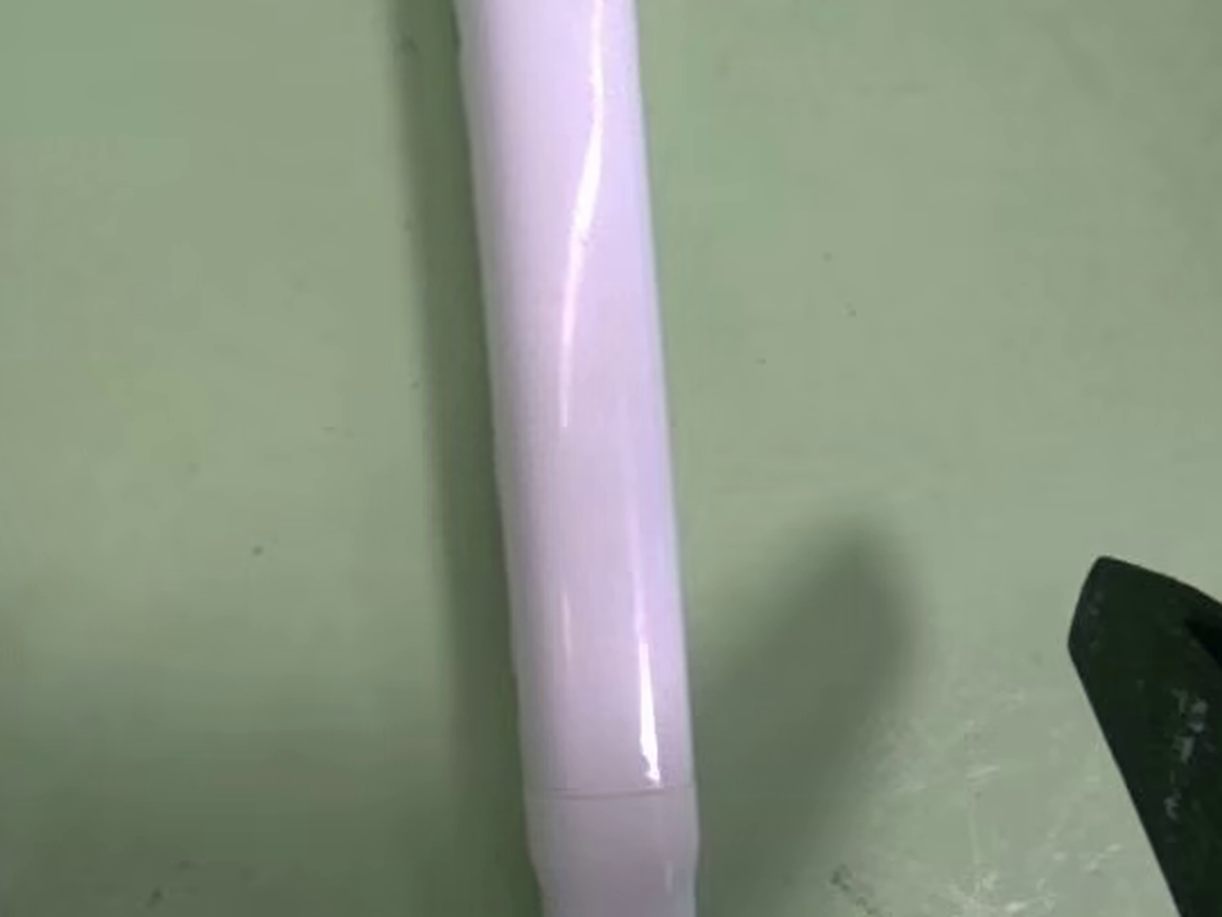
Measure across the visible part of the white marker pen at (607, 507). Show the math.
Physical size: about 1.5 cm
Opposite edges: (502, 516), (674, 502)
Size in pixels = sqrt((674 - 502)^2 + (516 - 502)^2) = 173 px
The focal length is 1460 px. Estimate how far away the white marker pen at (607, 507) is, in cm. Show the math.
Distance = focal length * physical size / size in pixels = 1460 * 1.5 / 173 = 12.7 cm
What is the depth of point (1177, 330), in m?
0.15
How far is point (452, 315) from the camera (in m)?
0.14
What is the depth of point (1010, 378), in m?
0.15
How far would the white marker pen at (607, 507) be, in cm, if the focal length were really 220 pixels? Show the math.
Distance = focal length * physical size / size in pixels = 220 * 1.5 / 173 = 1.9 cm
